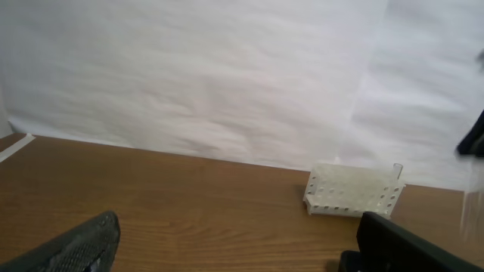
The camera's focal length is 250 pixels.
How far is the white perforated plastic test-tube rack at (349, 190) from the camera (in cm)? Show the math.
Real size ≈ 19.1 cm
Edge pixels: (305, 189), (401, 190)
Size in pixels = √((401 − 305)² + (190 − 189)²) = 96 px
Depth = focal length × real size / size in pixels = 250 × 19.1 / 96 = 49.7 cm
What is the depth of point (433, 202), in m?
0.619
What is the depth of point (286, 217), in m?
0.487
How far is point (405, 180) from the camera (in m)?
0.692
